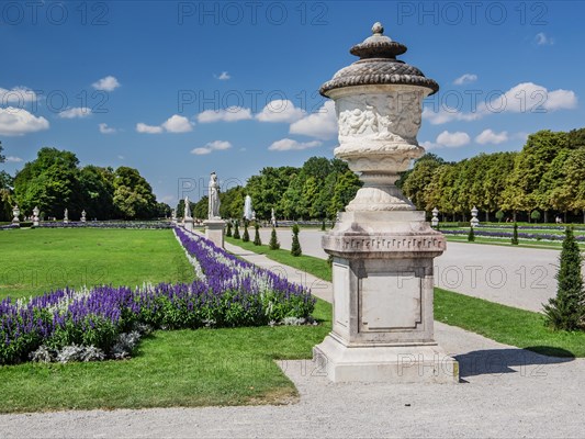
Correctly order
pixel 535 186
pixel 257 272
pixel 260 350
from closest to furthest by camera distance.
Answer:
pixel 260 350 → pixel 257 272 → pixel 535 186

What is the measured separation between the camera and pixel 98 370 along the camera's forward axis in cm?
652

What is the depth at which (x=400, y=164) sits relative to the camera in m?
6.35

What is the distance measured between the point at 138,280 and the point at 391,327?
35.9 ft

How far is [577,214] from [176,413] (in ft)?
223

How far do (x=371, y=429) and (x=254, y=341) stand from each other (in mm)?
3754

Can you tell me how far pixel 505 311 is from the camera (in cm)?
1153

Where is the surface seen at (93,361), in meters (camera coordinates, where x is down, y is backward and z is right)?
(1.61, -6.93, -2.25)

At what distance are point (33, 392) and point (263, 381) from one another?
215 cm

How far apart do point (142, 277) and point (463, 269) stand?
1032 cm

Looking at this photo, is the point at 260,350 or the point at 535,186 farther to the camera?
the point at 535,186

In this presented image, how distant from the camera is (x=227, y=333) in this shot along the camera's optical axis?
29.2 feet

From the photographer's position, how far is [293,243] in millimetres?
27049

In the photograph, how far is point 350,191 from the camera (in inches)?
3070

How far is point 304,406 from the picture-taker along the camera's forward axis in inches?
209

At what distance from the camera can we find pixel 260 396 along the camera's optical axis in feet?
18.2

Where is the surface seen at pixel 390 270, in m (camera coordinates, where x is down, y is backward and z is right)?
(0.52, -6.25, 0.99)

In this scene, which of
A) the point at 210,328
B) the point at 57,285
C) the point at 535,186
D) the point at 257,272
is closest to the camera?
the point at 210,328

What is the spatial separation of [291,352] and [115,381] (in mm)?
2350

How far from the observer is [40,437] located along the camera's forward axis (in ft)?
14.8

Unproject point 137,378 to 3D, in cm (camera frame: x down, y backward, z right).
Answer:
(160, -620, -157)

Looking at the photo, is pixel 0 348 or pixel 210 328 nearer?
pixel 0 348

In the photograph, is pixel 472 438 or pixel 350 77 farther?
pixel 350 77
